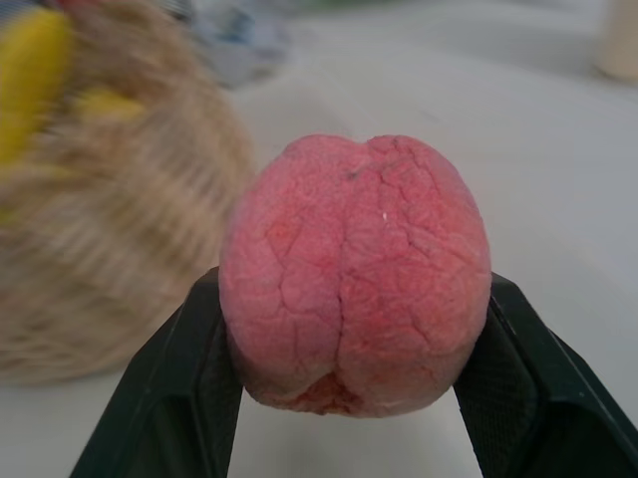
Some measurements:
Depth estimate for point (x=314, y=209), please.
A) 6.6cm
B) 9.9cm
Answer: A)
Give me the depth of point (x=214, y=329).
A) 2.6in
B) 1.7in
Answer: A)
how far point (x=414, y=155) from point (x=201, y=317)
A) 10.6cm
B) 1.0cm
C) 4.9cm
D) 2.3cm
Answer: C)
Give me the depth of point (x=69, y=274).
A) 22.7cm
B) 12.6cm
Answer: B)
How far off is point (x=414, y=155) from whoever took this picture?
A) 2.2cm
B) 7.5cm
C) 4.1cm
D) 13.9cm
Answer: B)
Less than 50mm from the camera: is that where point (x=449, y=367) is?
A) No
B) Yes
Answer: A)
